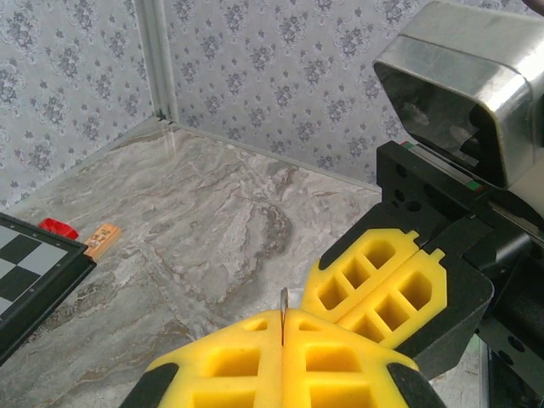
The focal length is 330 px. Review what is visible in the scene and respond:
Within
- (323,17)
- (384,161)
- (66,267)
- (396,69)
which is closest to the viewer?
(396,69)

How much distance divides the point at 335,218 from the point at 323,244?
2.60 inches

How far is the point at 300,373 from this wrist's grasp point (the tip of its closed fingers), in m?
0.033

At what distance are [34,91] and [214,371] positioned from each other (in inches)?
25.48

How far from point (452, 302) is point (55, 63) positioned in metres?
0.682

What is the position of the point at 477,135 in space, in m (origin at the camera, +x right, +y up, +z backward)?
(0.054, 0.019, -0.089)

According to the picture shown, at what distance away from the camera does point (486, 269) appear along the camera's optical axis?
10.6cm

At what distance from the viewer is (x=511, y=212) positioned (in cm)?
11.9

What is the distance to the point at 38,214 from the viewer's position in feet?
1.744

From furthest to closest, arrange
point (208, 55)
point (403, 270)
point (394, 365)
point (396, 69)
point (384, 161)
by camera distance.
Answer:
point (208, 55) > point (384, 161) > point (403, 270) > point (396, 69) > point (394, 365)

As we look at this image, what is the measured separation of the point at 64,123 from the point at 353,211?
55.2 centimetres

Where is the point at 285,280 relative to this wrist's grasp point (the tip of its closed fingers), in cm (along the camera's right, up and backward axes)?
(1.1, -7.4, -38.3)

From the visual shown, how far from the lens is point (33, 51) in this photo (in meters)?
0.521

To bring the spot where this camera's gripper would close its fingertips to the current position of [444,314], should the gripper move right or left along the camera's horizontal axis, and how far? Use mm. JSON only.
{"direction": "right", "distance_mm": 51}

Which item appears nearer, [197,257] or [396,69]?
[396,69]

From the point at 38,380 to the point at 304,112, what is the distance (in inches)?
23.72

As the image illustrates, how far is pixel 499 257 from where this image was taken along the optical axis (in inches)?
4.17

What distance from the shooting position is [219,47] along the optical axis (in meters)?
0.688

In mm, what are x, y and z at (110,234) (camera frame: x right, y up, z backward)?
(-247, -44, -496)

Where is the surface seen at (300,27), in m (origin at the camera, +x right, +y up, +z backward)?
(0.044, 0.320, -0.600)

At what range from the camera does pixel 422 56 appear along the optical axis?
0.087m

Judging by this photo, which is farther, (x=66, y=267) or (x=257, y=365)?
(x=66, y=267)

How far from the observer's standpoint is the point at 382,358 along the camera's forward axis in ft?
0.212

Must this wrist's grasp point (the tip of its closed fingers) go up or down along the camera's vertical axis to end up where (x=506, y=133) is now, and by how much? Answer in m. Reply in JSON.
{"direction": "up", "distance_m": 0.052}

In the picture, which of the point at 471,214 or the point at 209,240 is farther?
the point at 209,240

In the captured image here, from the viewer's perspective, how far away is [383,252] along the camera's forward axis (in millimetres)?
128

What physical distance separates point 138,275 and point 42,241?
13.4 centimetres
